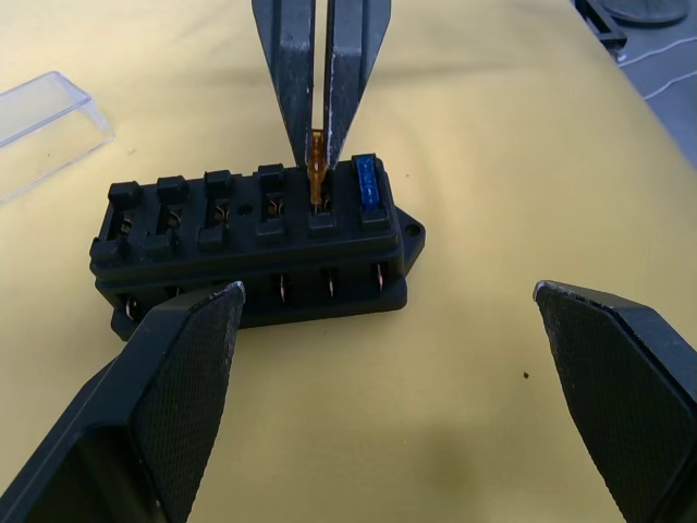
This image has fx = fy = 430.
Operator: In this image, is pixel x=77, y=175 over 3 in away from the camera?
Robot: Yes
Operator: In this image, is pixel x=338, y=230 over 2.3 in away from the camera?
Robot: Yes
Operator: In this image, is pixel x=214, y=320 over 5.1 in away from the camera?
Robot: No
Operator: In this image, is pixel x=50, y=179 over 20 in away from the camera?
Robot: No
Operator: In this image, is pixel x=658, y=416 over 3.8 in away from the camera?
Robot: No
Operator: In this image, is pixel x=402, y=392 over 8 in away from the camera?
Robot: No
